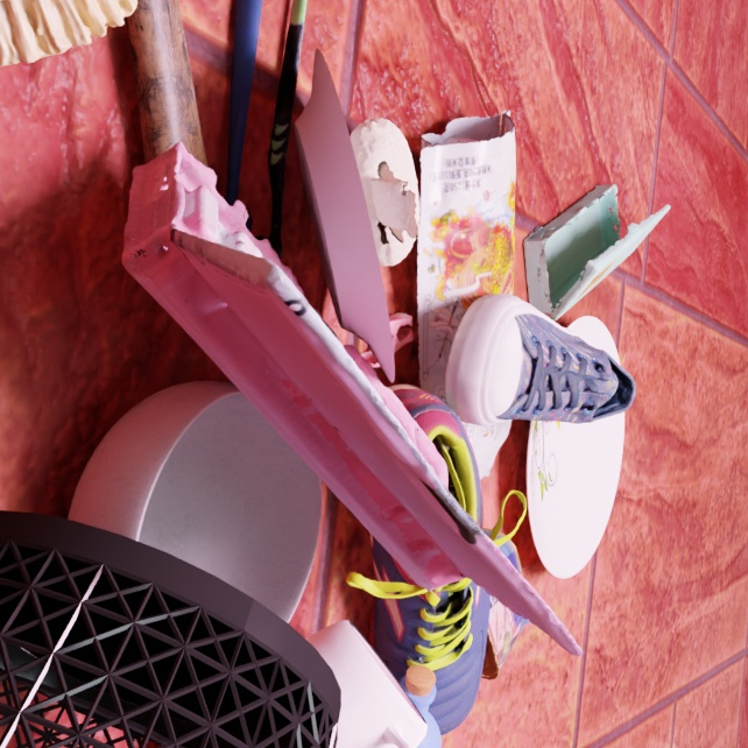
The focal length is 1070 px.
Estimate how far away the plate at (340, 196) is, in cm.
54.9
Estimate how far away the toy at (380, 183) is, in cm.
62.7
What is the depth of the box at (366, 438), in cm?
45.4
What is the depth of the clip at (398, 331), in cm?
67.6
